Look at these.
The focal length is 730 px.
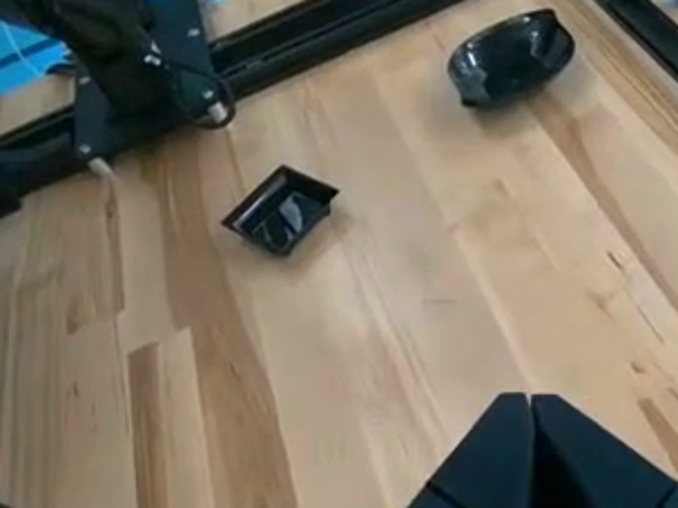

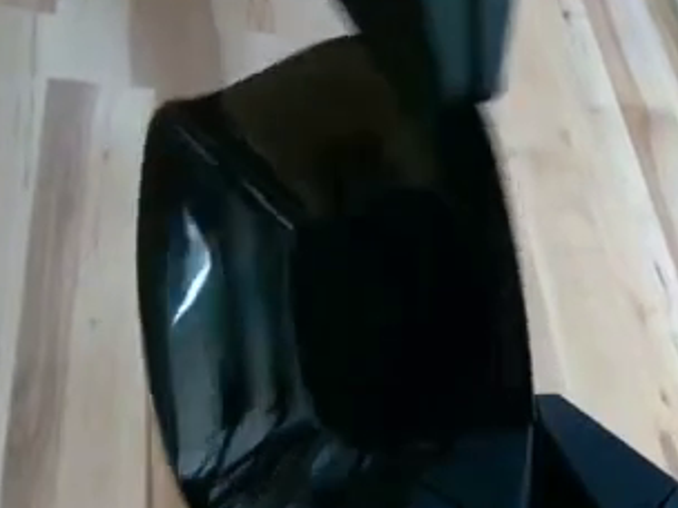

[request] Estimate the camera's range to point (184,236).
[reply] The distance from the camera to point (184,236) is 16.8 cm.
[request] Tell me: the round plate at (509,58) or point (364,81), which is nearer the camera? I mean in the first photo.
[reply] Between the round plate at (509,58) and point (364,81), the one that comes first in depth is the round plate at (509,58).
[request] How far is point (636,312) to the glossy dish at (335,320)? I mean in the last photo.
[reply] The vector from point (636,312) to the glossy dish at (335,320) has a length of 26.1 cm.
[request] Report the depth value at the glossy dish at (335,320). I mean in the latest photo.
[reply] The camera is separated from the glossy dish at (335,320) by 14.1 cm.
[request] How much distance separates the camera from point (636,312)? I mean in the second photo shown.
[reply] The scene depth at point (636,312) is 35.2 cm.
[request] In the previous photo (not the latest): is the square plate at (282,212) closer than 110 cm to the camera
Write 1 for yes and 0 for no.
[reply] 1
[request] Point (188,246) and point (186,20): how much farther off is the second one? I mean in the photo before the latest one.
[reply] The depth gap between point (188,246) and the farther point (186,20) is 16.5 cm.
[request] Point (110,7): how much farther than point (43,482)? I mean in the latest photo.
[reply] Taking point (43,482) as the reference, point (110,7) is farther away by 12.4 cm.
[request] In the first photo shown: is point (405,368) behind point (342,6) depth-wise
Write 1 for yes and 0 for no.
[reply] 0
